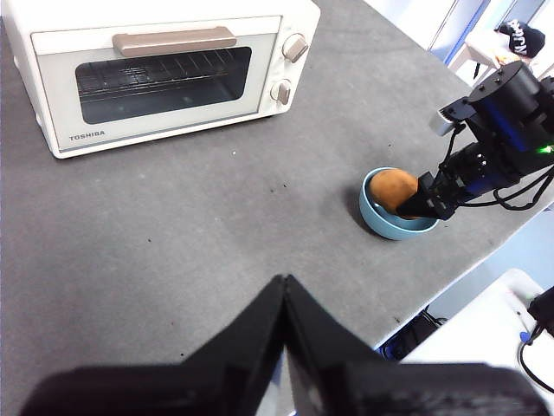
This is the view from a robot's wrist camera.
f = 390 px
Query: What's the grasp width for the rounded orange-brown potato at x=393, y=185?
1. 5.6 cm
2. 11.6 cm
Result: 1
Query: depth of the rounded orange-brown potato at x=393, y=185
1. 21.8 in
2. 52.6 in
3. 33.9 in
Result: 1
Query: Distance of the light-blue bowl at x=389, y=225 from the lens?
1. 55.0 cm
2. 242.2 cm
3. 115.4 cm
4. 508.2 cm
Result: 1
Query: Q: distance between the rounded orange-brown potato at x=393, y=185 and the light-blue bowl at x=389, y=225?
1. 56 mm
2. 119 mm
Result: 1
